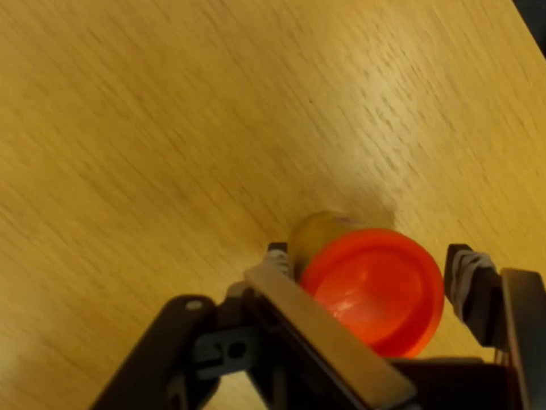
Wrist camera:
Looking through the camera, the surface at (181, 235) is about 7 inches away.
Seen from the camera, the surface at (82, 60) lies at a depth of 6 inches.
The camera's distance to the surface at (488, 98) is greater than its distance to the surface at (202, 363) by 3 inches.
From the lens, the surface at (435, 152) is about 7 inches away.
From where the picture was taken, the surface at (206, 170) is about 7 inches away.
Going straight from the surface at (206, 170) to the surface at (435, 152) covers 4 inches.
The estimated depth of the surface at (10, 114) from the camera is 6 inches.
